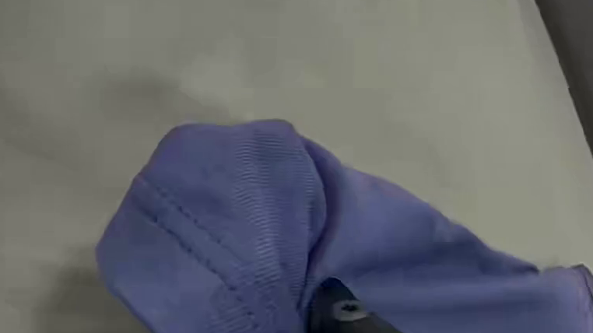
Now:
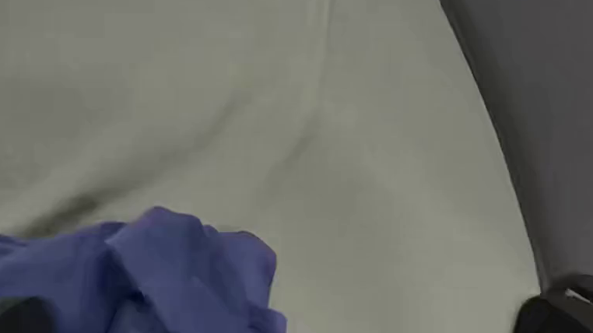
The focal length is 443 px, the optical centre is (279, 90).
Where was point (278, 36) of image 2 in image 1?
[518, 109]
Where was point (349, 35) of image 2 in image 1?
[540, 113]
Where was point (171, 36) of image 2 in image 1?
[485, 102]
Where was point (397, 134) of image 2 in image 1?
[567, 195]
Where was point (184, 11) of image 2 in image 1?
[485, 84]
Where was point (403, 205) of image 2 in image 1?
[573, 250]
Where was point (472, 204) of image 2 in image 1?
out of view
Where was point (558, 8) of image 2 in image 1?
out of view
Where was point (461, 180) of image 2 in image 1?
out of view
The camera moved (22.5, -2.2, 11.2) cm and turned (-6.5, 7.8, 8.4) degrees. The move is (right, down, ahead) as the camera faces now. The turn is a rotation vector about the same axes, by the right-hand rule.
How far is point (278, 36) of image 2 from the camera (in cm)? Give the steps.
Same point in image 1: (518, 109)
Lens distortion: too large to triangulate
Estimated depth ≈ 42.7 cm
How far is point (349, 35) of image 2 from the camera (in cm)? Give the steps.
Same point in image 1: (540, 113)
Lens distortion: too large to triangulate
Estimated depth ≈ 54.4 cm
